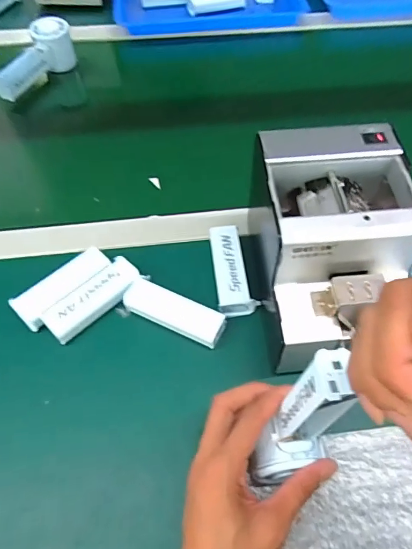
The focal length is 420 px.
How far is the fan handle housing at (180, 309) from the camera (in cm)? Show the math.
Opposite edges: (127, 290), (221, 333)
Real size ≈ 10.3 cm
Apparent size = √((221 - 127)² + (333 - 290)²) = 103 px
Depth = focal length × real size / apparent size = 420 × 10.3 / 103 = 42.0 cm
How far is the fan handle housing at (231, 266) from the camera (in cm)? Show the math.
Opposite edges: (227, 225), (240, 316)
Real size ≈ 9.9 cm
Apparent size = √((240 - 227)² + (316 - 225)²) = 92 px
Depth = focal length × real size / apparent size = 420 × 9.9 / 92 = 45.2 cm
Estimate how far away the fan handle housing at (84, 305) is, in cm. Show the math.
Opposite edges: (50, 332), (134, 267)
Real size ≈ 11.0 cm
Apparent size = √((134 - 50)² + (332 - 267)²) = 106 px
Depth = focal length × real size / apparent size = 420 × 11.0 / 106 = 43.6 cm
